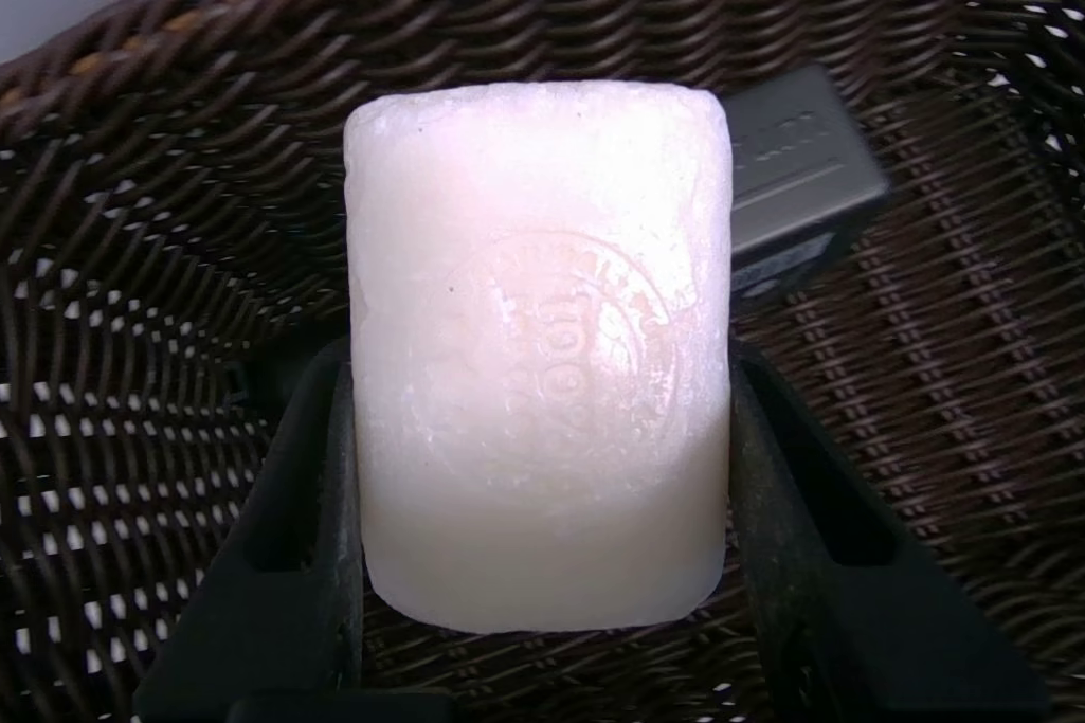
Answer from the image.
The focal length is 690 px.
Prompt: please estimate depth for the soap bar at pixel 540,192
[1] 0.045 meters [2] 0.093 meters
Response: 2

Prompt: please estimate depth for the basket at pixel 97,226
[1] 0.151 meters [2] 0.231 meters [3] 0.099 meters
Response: 1

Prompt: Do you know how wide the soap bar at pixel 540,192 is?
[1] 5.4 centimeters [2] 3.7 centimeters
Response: 1

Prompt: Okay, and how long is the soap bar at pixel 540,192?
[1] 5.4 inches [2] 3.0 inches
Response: 2

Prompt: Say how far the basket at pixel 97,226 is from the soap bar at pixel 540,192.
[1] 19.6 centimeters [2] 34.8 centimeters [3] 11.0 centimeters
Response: 3

